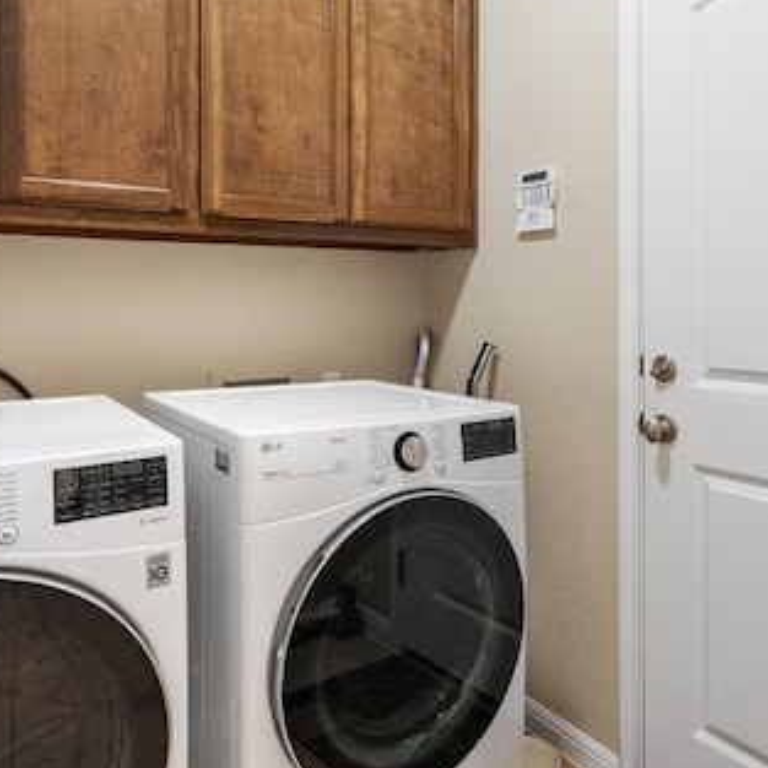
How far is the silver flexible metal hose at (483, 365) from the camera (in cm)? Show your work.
Edges: (491, 342), (470, 397)
Actual size ≈ 17.0 cm
Size in the image = √((491 − 470)² + (397 − 342)²) = 59 px
Focal length ≈ 750 px
Distance from the camera = focal length × actual size / size in the image = 750 × 17.0 / 59 = 216.1 cm
